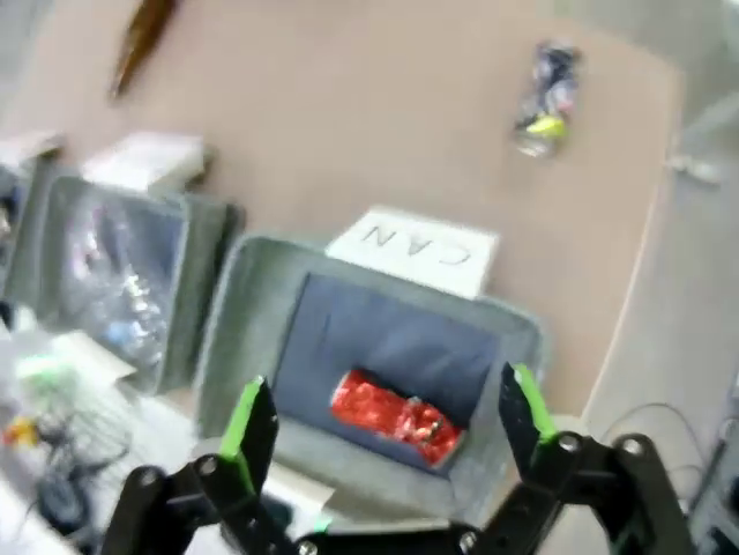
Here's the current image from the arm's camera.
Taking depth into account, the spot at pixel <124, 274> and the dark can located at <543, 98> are 530 millimeters apart.
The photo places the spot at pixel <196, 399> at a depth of 371 millimeters.
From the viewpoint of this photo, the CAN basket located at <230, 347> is 406 millimeters away.
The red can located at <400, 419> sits 384 millimeters from the camera.
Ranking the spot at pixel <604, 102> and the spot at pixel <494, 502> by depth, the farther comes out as the spot at pixel <604, 102>.
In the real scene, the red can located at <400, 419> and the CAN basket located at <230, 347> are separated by 182 millimeters, point to point.
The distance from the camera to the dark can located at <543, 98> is 352 millimeters.
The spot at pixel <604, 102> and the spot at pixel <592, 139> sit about 49 millimeters from each other.
